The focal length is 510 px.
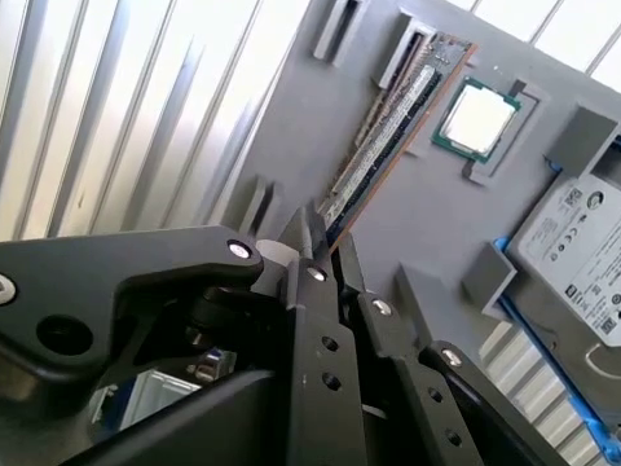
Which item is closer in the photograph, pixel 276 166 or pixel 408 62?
pixel 408 62

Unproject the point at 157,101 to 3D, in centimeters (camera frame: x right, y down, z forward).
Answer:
(-8.5, -7.3, 28.5)

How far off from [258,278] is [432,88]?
0.212 ft

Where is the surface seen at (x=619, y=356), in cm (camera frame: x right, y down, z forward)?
(13.6, 5.5, 22.6)

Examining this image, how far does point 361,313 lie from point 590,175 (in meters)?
0.220

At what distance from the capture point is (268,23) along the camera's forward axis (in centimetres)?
27.1

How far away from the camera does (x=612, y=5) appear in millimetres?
279

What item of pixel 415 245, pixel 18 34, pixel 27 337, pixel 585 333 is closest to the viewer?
pixel 27 337

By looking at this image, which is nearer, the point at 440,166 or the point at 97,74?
the point at 97,74

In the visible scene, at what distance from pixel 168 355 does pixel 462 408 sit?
6.1 cm

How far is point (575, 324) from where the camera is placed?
0.832 feet

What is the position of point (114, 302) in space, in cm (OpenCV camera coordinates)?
(-2.9, 1.0, 7.5)

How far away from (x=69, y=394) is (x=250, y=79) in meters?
0.245

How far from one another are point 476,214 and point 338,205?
198 millimetres

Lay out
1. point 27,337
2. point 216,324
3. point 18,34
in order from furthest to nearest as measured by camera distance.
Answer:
point 18,34 → point 216,324 → point 27,337

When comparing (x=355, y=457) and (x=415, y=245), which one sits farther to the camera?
(x=415, y=245)

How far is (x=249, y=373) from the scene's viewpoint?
85 millimetres

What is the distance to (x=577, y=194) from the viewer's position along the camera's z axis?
0.283m

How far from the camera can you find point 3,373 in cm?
5.9

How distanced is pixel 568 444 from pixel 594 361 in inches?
9.47

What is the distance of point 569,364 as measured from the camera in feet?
0.815

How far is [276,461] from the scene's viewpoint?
0.215ft

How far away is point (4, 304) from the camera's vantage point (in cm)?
6.4
